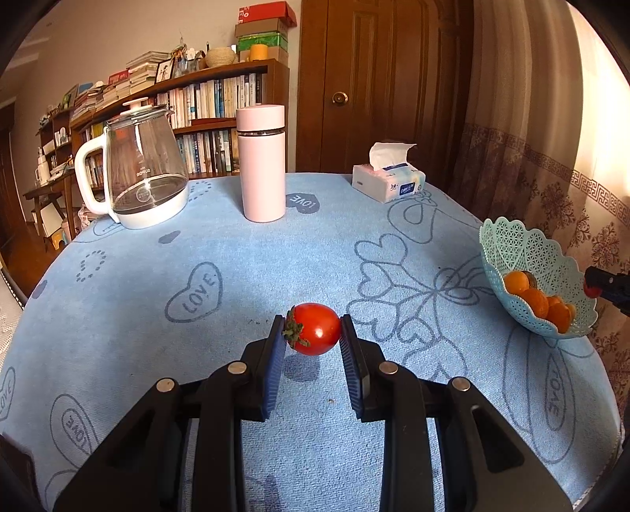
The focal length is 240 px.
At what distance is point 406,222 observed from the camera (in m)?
0.35

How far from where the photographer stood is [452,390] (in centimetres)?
6.0

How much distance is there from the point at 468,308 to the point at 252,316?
0.22 metres

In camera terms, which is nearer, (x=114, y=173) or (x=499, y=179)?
(x=114, y=173)

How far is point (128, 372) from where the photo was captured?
0.459 feet

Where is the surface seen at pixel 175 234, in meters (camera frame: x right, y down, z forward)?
(-0.190, -0.035, 0.296)

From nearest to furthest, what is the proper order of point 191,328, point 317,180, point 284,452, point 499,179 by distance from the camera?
1. point 284,452
2. point 191,328
3. point 317,180
4. point 499,179

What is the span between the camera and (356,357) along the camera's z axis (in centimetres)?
8.5

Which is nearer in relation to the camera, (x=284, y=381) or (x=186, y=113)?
(x=284, y=381)

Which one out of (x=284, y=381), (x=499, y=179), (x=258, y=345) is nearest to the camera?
(x=258, y=345)

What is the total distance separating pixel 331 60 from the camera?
0.83m

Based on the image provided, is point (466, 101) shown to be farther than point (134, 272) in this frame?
Yes

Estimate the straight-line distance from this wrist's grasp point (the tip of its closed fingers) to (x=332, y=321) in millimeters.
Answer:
22

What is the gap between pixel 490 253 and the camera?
26.9 centimetres

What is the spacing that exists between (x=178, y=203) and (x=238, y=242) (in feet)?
0.52

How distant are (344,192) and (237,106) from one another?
0.80 metres

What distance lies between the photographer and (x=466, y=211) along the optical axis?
422 millimetres

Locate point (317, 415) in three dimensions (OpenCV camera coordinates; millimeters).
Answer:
(3, 105, 140)

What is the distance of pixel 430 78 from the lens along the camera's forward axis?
80.0 cm

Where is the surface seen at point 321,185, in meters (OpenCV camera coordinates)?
(0.017, -0.144, 0.453)

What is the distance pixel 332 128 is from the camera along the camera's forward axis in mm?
1034

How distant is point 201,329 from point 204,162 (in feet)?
3.63

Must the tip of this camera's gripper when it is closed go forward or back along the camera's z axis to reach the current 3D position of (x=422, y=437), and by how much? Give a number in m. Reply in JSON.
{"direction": "back", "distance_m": 0.085}

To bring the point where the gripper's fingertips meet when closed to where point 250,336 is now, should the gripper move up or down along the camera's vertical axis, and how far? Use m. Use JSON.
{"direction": "down", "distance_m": 0.029}

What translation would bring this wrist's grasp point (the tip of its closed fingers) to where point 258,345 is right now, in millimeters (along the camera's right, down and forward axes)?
(-22, 1, -35)

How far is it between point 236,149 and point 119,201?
82.6 centimetres

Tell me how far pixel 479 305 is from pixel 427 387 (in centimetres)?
21.1
